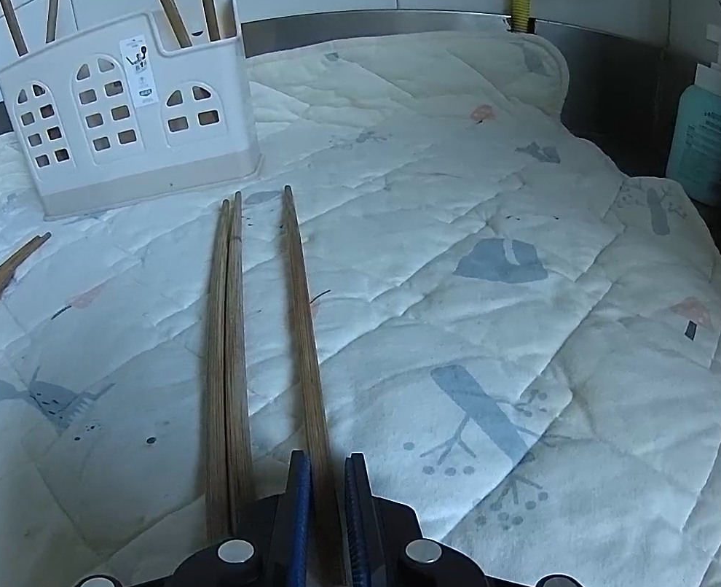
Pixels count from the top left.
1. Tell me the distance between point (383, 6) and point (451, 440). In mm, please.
417 millimetres
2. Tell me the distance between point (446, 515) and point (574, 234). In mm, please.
175 millimetres
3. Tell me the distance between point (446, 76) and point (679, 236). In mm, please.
263 millimetres
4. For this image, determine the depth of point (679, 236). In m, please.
0.224 metres
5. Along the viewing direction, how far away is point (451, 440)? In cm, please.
13.1 centimetres
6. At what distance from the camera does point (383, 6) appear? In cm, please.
38.3 centimetres
